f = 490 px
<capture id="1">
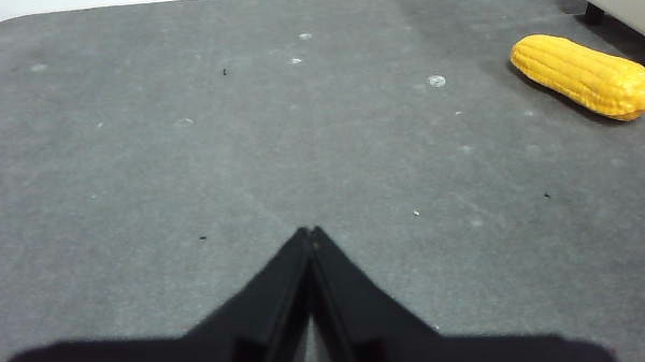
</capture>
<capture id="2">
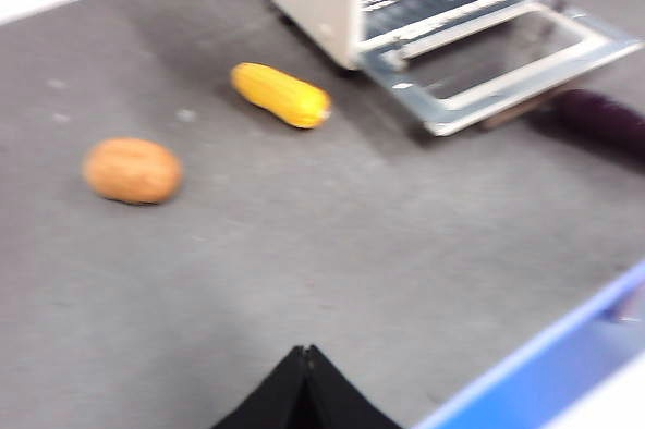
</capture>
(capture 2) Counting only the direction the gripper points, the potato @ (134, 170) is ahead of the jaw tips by 0.358 m.
